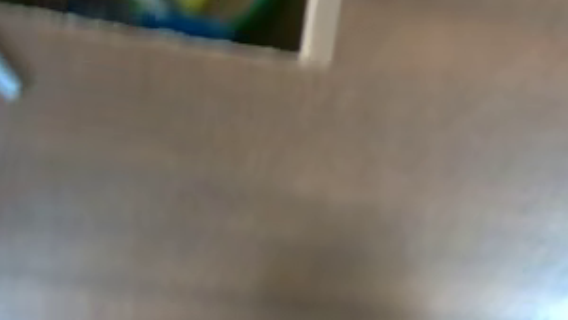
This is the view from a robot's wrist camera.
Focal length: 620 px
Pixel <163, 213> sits 16.1 inches from the camera.
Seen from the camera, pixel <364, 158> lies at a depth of 15.0 inches.
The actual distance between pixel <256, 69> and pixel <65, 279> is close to 7.3 inches.
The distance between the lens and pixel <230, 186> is 15.7 inches.
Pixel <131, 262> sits 16.4 inches from the camera.
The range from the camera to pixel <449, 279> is 15.0 inches.
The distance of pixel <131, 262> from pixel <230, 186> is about 3.2 inches.
